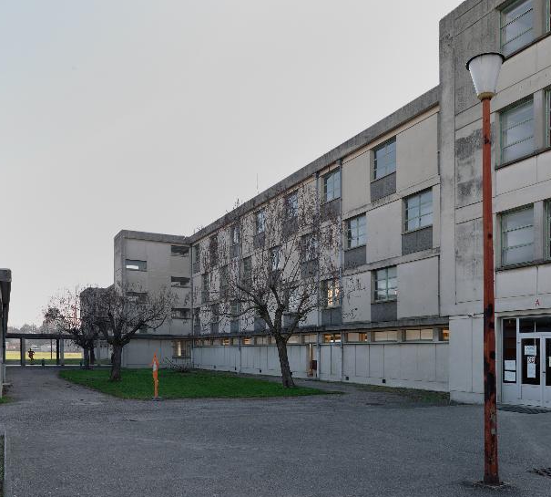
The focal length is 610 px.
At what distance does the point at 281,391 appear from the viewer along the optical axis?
22.5 m

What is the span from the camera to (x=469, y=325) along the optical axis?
19358 millimetres

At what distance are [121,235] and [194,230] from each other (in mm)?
8307

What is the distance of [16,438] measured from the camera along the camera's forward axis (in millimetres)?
11163

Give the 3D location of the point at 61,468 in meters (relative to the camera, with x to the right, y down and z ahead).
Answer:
(-2.87, 2.95, 8.48)

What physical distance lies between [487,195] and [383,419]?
7.91m

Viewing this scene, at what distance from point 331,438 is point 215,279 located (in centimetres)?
3509

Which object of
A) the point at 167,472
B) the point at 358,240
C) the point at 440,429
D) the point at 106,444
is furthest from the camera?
the point at 358,240

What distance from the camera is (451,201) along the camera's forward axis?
2027cm

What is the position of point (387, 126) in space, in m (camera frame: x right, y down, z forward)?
(4.88, -5.31, 26.38)

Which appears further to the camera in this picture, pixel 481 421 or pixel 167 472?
pixel 481 421

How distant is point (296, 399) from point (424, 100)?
12.6m

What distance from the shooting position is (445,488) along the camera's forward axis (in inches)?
283

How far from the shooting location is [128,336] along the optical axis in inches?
1205

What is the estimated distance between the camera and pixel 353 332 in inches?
1140

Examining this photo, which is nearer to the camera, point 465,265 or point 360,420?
point 360,420

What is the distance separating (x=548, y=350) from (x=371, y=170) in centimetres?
1345

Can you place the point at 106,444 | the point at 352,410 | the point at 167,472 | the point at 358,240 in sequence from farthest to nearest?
the point at 358,240
the point at 352,410
the point at 106,444
the point at 167,472

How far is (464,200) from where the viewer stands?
19698mm

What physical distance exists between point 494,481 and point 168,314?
44.4 m

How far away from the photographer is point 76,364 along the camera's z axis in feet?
202

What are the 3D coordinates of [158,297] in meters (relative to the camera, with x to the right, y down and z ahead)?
(-9.87, 4.12, 52.24)

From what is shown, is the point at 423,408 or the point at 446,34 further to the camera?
the point at 446,34
